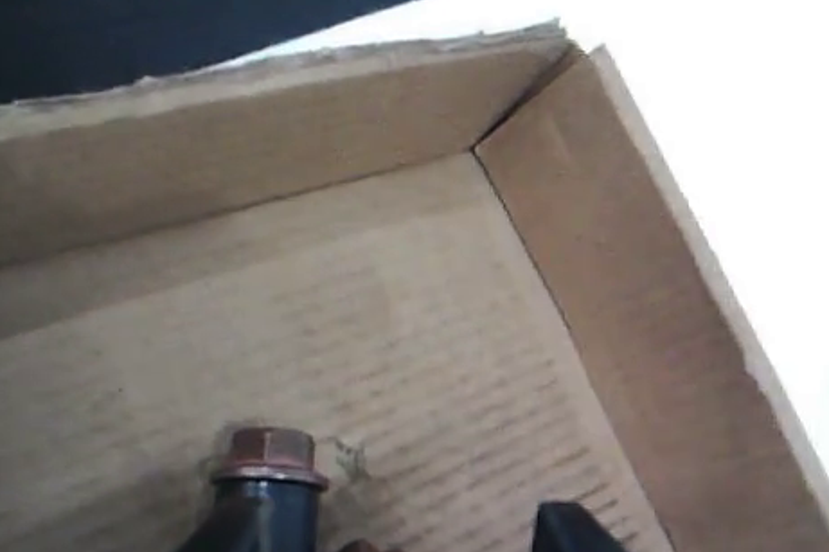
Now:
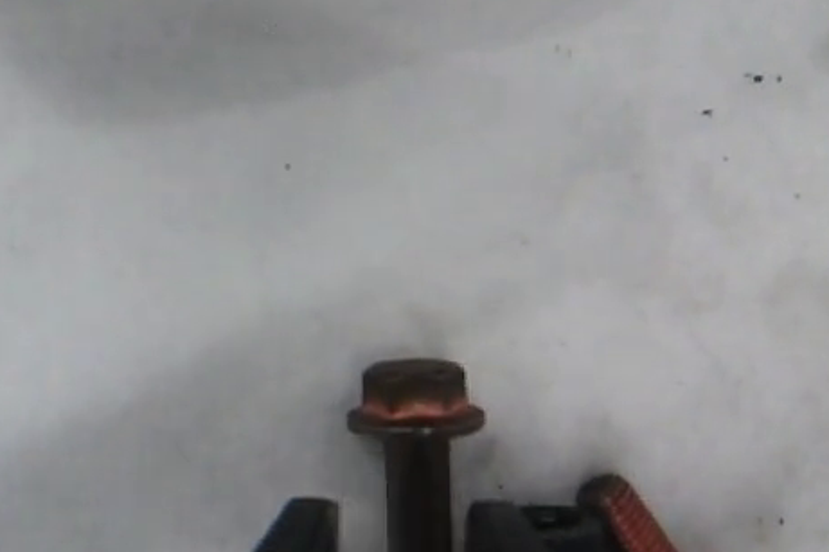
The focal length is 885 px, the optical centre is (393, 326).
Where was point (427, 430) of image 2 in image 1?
moved
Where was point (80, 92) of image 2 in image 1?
out of view
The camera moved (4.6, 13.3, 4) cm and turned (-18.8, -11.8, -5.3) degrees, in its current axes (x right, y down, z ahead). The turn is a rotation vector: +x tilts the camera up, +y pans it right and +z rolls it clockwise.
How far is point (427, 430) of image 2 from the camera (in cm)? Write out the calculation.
In image 1: it moved, so can't triangulate
Depth ≈ 12.5 cm
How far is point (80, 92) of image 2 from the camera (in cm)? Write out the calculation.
In image 1: out of view, so can't triangulate
Depth ≈ 13.1 cm
